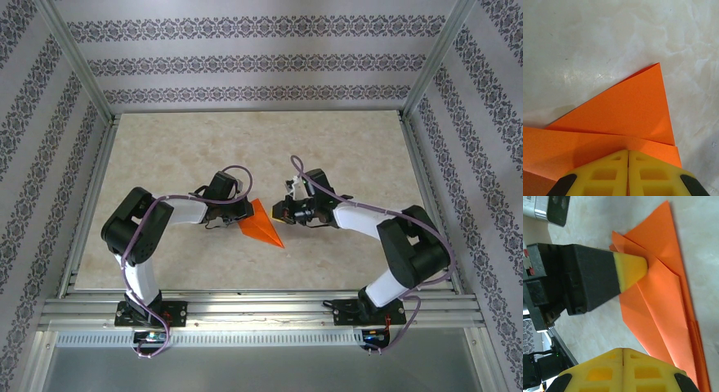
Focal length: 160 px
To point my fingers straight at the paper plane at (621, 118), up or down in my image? Up
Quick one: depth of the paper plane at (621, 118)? 3.3 inches
